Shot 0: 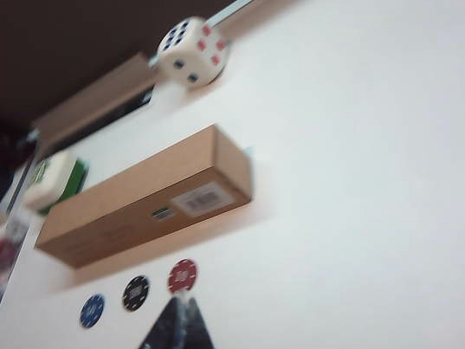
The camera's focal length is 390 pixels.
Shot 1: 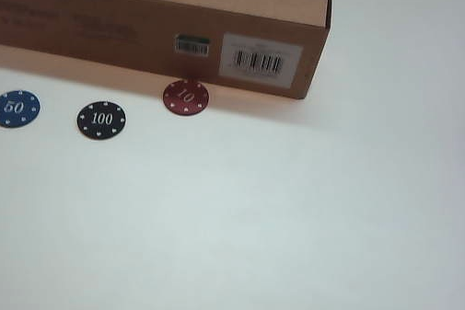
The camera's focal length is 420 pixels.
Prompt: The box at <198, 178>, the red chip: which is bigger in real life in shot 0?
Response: the box

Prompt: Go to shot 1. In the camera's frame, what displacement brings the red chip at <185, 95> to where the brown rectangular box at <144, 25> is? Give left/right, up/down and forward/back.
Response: 3.3 centimetres left, 4.8 centimetres up, 2.3 centimetres back

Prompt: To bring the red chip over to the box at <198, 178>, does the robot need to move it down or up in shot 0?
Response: up

